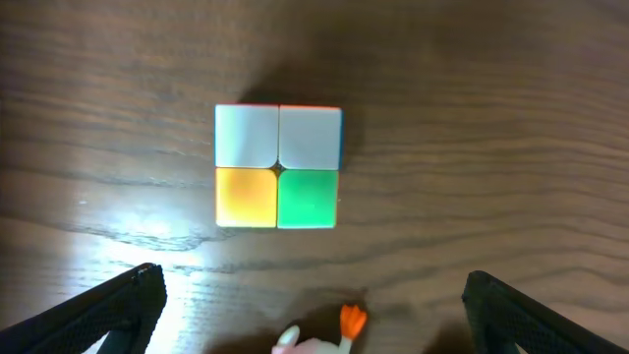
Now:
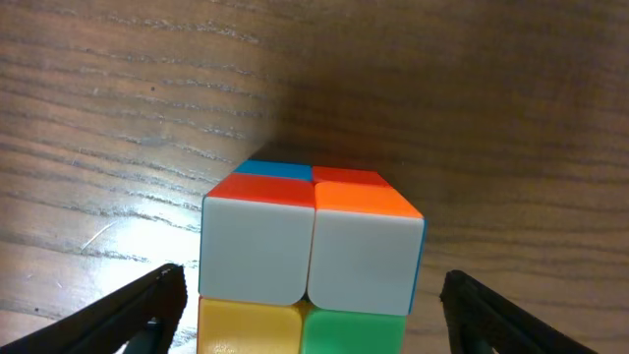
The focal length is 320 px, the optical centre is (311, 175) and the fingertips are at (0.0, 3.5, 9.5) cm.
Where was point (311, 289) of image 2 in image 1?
[280, 157]
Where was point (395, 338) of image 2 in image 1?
[331, 184]
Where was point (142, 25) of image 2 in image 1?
[155, 15]
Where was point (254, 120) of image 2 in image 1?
[236, 78]
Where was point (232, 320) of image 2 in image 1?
[235, 180]
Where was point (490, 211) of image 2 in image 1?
[403, 132]
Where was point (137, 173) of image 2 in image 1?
[157, 121]
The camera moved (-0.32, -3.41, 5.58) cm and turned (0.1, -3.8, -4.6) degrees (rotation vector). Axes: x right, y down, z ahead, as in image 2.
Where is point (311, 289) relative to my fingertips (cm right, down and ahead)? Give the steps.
Match in image 1: (280, 157)
Lens distortion: small
With the camera's turn undone = (280, 157) rotated by (-0.1, 3.8, 4.6) degrees = (303, 156)
Parallax in y = 156 − 289 = -133 px
Pixels from centre = 156 − 175 = -19 px
Depth = (focal length × move down − pixels from centre × move ahead) / parallax = (320 × (-3.41) − (-19) × 5.58) / (-133) = (-1091.2 − (-106.02)) / (-133) = -985.18 / (-133) = 7.4 cm
Right of the camera = (x − centre x) × depth / focal length = (311 − 311) × 7.4 / 320 = 0.0 cm
Down from the camera = (y − centre y) × depth / focal length = (289 − 175) × 7.4 / 320 = 2.6 cm
Offset = (right, down, depth) − fingertips = (0.0, 2.6, 7.4) − (0.0, 3.5, 9.5) = (0.0, -0.9, -2.1) cm
Would closing now pinch that exact spot? maybe
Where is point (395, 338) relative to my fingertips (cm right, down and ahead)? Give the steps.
Match in image 1: (331, 184)
Lens distortion: small
With the camera's turn undone = (331, 184) rotated by (-0.1, 3.8, 4.6) degrees = (352, 187)
Parallax in y = 187 − 338 = -151 px
Pixels from centre = 187 − 175 = 12 px
Depth = (focal length × move down − pixels from centre × move ahead) / parallax = (320 × (-3.41) − 12 × 5.58) / (-151) = (-1091.2 − 66.96) / (-151) = -1158.16 / (-151) = 7.7 cm
Right of the camera = (x − centre x) × depth / focal length = (395 − 311) × 7.7 / 320 = 2.0 cm
Down from the camera = (y − centre y) × depth / focal length = (338 − 175) × 7.7 / 320 = 3.9 cm
Offset = (right, down, depth) − fingertips = (2.0, 3.9, 7.7) − (0.0, 3.5, 9.5) = (2.0, 0.4, -1.8) cm
Would closing now pinch that exact spot? maybe
